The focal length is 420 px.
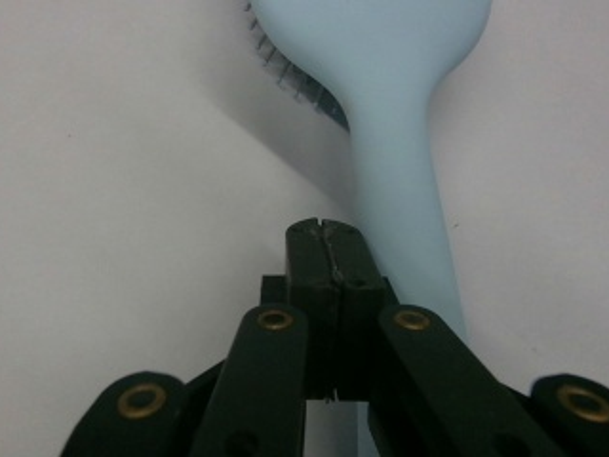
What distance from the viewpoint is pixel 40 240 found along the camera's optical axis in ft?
0.38

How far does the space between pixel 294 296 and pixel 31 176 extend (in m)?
0.10

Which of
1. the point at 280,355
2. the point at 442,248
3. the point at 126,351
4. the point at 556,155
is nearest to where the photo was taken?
the point at 280,355

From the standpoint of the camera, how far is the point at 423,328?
0.07 metres

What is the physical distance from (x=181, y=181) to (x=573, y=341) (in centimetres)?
12.8

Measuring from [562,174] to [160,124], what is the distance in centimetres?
13.5

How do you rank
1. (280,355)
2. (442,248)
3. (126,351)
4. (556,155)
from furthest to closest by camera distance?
(556,155)
(126,351)
(442,248)
(280,355)

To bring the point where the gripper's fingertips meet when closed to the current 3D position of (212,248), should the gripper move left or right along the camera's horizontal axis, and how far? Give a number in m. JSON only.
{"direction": "left", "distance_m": 0.031}

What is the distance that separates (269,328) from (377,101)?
71 mm

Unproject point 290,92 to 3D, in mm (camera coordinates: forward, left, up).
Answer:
(138, 5, 46)

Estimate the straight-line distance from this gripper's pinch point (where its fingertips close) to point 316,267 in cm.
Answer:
3.3

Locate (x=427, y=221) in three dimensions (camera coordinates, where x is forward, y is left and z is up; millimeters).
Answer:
(89, -26, 1)

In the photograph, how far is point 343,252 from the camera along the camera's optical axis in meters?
0.08

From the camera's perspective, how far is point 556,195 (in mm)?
141

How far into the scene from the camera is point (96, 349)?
0.11 metres

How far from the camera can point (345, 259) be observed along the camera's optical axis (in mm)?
81

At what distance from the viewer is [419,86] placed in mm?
108

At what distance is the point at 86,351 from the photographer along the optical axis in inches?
4.27

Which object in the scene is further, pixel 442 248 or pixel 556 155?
pixel 556 155

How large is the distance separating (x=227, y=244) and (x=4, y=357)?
66 mm

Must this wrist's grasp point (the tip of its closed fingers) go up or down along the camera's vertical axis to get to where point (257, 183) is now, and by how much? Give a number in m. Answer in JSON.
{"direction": "up", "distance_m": 0.020}

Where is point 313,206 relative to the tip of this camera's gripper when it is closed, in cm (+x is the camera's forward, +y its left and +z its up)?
(1.6, 0.1, 1.3)

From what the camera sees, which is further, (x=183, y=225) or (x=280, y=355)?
(x=183, y=225)

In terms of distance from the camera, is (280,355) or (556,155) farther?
(556,155)

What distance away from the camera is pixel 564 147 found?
0.481ft

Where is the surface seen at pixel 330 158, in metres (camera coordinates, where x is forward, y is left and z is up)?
(0.134, -0.008, 0.022)

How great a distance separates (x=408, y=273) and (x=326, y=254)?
0.061 feet
